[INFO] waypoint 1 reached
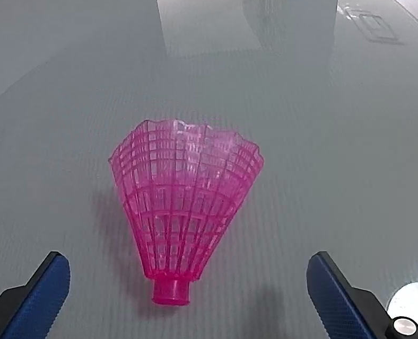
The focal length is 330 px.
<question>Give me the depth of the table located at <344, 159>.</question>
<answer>16.9cm</answer>
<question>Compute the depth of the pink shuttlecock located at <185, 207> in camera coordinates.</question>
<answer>11.9cm</answer>
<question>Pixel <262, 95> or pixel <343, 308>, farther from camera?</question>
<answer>pixel <262, 95></answer>
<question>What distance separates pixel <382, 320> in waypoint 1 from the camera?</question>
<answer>7.4cm</answer>
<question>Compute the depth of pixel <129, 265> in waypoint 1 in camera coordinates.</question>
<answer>14.0cm</answer>
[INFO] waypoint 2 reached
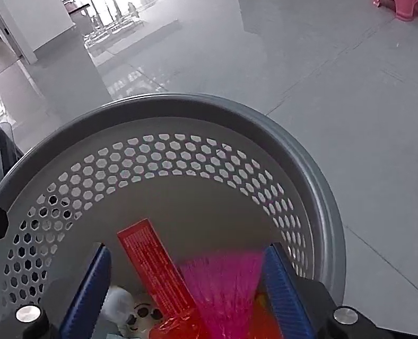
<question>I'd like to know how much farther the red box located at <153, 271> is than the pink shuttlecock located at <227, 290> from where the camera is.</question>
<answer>7.4cm</answer>
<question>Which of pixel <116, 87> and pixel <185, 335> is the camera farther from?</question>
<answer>pixel <116, 87></answer>
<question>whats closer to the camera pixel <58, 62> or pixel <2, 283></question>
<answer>pixel <2, 283></answer>
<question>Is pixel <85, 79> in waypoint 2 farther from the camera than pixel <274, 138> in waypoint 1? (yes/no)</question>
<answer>yes</answer>
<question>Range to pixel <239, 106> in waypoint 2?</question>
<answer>23.2cm</answer>
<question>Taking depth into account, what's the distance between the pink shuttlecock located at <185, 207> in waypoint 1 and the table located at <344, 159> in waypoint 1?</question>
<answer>9.9cm</answer>
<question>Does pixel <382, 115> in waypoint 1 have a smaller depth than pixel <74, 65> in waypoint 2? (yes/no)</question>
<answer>yes</answer>
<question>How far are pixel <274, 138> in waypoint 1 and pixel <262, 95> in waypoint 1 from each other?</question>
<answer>3.9cm</answer>
